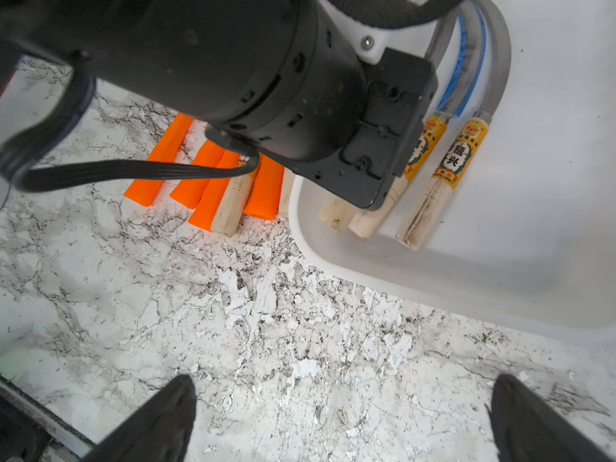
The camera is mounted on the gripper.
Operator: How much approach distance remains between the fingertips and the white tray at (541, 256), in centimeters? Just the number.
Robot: 15.9
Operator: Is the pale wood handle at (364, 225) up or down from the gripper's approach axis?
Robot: down
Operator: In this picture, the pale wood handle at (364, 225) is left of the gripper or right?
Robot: right
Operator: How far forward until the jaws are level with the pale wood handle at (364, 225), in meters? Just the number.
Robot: 0.186
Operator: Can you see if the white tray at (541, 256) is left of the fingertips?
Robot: Nope.
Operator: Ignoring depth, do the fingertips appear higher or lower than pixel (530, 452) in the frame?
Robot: Higher.
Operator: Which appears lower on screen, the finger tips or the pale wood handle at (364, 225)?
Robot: The finger tips.
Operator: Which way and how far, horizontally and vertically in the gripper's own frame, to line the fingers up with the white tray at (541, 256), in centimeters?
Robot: 17.4 to the right, then 5.5 down
